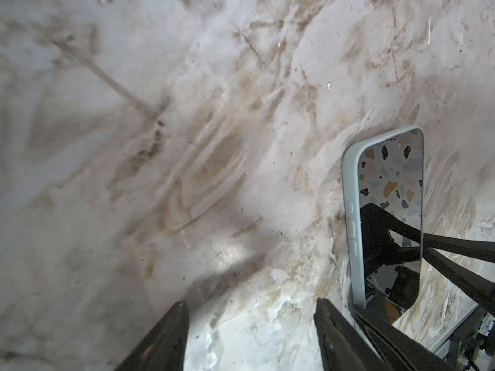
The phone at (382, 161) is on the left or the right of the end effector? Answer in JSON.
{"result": "right"}
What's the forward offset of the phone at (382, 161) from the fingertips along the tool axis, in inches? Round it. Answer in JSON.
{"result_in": 3}
